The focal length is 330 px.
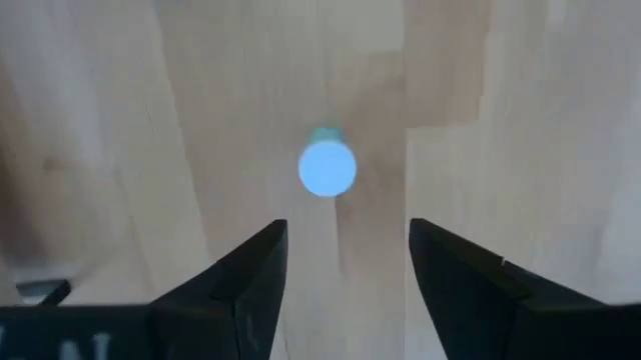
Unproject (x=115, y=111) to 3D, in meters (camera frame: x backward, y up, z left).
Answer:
(-0.198, 0.041, 0.126)

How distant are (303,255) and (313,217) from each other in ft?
0.102

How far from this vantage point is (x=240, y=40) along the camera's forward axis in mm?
186

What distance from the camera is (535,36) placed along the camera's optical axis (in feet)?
0.612

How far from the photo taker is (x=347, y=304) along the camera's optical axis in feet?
0.810

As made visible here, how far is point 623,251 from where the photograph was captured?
23.4 cm

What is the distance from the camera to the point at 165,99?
0.645 ft

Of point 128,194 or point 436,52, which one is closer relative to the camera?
point 436,52

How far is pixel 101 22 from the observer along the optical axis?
182 mm

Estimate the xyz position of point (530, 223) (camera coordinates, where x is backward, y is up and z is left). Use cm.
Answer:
(-22.6, -3.2, -14.9)

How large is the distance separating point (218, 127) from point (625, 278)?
0.316 metres

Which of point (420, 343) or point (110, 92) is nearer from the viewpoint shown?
point (110, 92)

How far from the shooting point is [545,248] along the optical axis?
0.762 feet

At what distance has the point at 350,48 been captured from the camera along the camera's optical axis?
188 mm

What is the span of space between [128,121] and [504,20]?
0.233 m

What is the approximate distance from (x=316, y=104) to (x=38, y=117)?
0.174 meters

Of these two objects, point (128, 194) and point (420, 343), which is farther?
point (420, 343)
